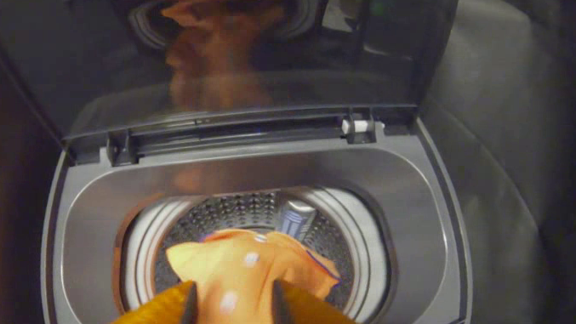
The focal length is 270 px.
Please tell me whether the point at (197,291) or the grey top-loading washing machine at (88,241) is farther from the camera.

The grey top-loading washing machine at (88,241) is the farther one.

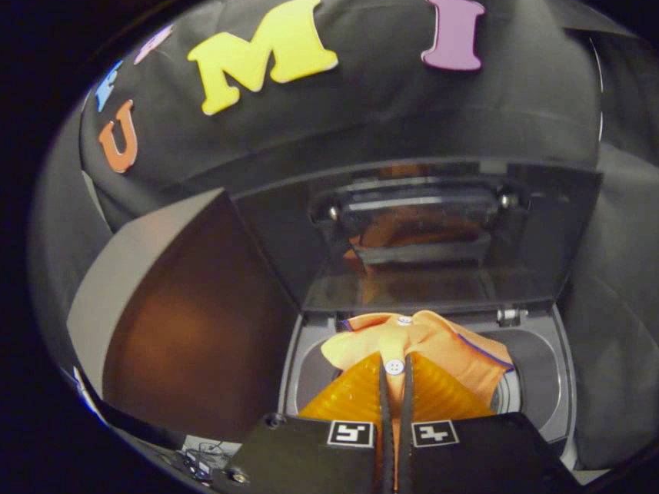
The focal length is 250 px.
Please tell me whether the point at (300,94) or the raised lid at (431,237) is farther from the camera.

The point at (300,94) is the farther one.

